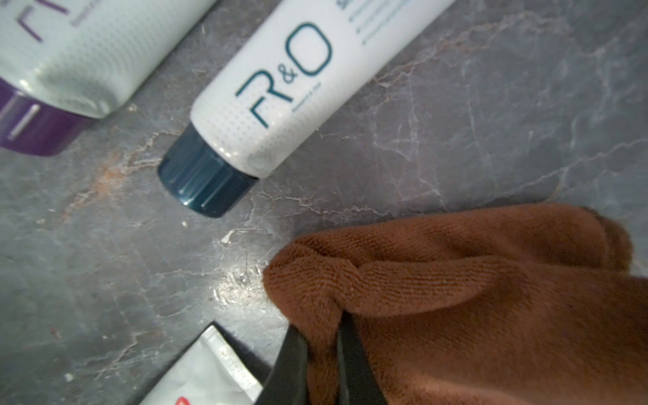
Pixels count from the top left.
Prompt: The cloth at (x=455, y=298) or point (x=185, y=338), farther from camera?
Response: Point (x=185, y=338)

Prompt: farther from camera: point (x=501, y=65) or point (x=53, y=322)?
Response: Point (x=53, y=322)

Prompt: Okay, point (x=291, y=54) versus point (x=271, y=227): which one's closer to the camera?
Response: Point (x=291, y=54)

Prompt: Tell me the distance from the viewpoint to point (x=449, y=283).
Response: 8.3 cm

